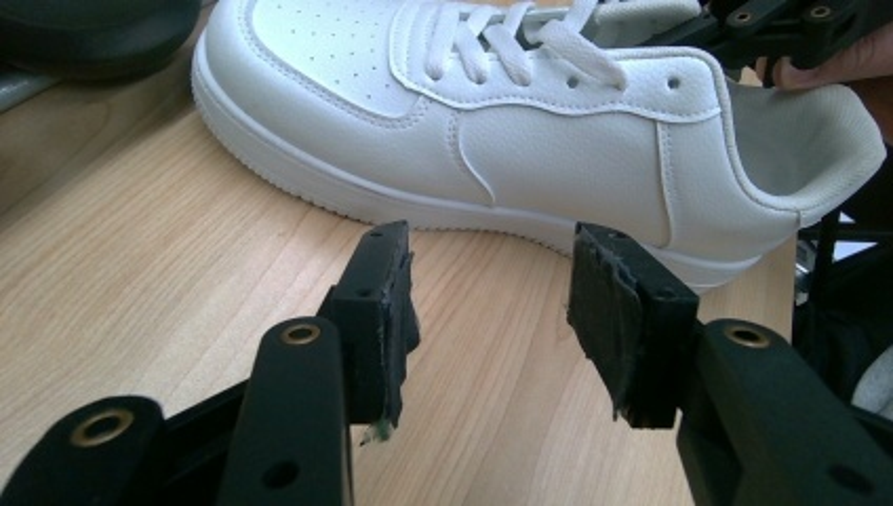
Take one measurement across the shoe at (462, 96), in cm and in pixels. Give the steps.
Actual size: about 26.1 cm
Edge pixels: (199, 42), (863, 180)
Size in pixels = sqrt((863 - 199)^2 + (180 - 42)^2) = 678 px
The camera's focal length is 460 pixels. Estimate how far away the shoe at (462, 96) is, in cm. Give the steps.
Distance from the camera = focal length * actual size / size in pixels = 460 * 26.1 / 678 = 17.7 cm
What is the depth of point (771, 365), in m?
0.063
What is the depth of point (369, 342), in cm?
7.5
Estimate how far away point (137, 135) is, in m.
0.191
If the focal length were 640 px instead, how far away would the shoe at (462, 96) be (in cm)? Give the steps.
Distance from the camera = focal length * actual size / size in pixels = 640 * 26.1 / 678 = 24.6 cm
